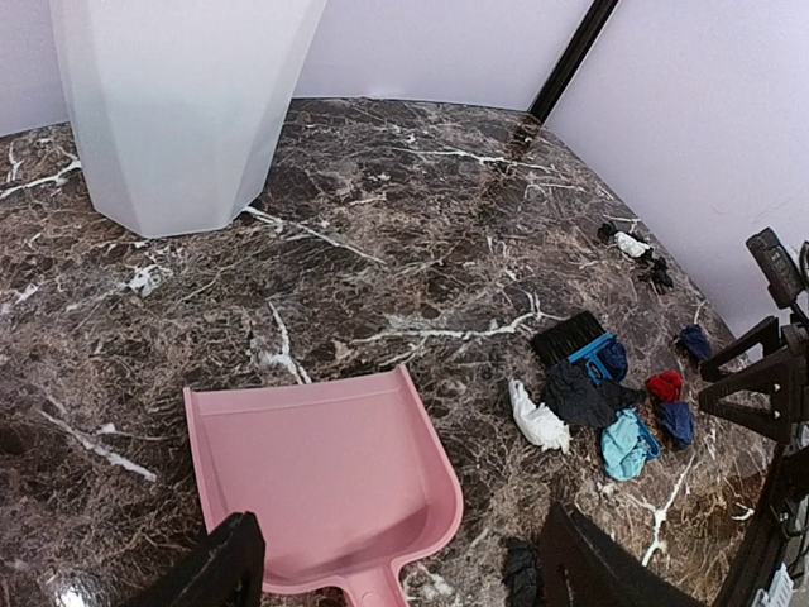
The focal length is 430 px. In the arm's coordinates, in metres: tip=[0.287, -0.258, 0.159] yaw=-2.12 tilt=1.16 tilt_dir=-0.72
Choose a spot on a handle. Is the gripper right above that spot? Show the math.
Handle: pixel (369, 588)
Spot straight below the gripper: (307, 576)
Offset right in the picture ≈ 0.027 m
Offset up in the picture ≈ -0.006 m
Picture right, in the arm's axes = (cos(yaw), sin(yaw)) = (cos(-2.12), sin(-2.12)) = (-0.522, -0.853)
Picture up, in the arm's axes = (-sin(yaw), cos(yaw)) = (0.853, -0.522)
Move = offset right * picture right + offset up * picture up = 0.027 * (-0.522, -0.853) + (-0.006) * (0.853, -0.522) = (-0.019, -0.020) m
Goal = tip + move = (0.287, -0.258) + (-0.019, -0.020) = (0.268, -0.278) m
Length of the move = sqrt((-0.019)^2 + (-0.020)^2) = 0.028 m
Lined up (within 0.02 m)? 0.028 >= 0.02, so no
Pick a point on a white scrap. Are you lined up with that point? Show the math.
White scrap: pixel (544, 429)
Spot straight below the gripper: (307, 576)
Offset right in the picture ≈ 0.156 m
Offset up in the picture ≈ 0.100 m
Picture right, in the arm's axes = (cos(yaw), sin(yaw)) = (cos(-2.12), sin(-2.12)) = (-0.522, -0.853)
Picture up, in the arm's axes = (-sin(yaw), cos(yaw)) = (0.853, -0.522)
Move = offset right * picture right + offset up * picture up = 0.156 * (-0.522, -0.853) + 0.100 * (0.853, -0.522) = (0.004, -0.185) m
Goal = tip + move = (0.287, -0.258) + (0.004, -0.185) = (0.291, -0.443) m
Length of the move = sqrt(0.004^2 + (-0.185)^2) = 0.185 m
Lined up (within 0.02 m)? 0.185 >= 0.02, so no
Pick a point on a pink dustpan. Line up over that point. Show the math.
Pink dustpan: pixel (341, 468)
Spot straight below the gripper: (307, 576)
Offset right in the picture ≈ 0.017 m
Offset up in the picture ≈ 0.067 m
Picture right, in the arm's axes = (cos(yaw), sin(yaw)) = (cos(-2.12), sin(-2.12)) = (-0.522, -0.853)
Picture up, in the arm's axes = (-sin(yaw), cos(yaw)) = (0.853, -0.522)
Move = offset right * picture right + offset up * picture up = 0.017 * (-0.522, -0.853) + 0.067 * (0.853, -0.522) = (0.048, -0.049) m
Goal = tip + move = (0.287, -0.258) + (0.048, -0.049) = (0.335, -0.307) m
Length of the move = sqrt(0.048^2 + (-0.049)^2) = 0.069 m
Lined up to begin with (within 0.02 m)? 0.069 >= 0.02, so no
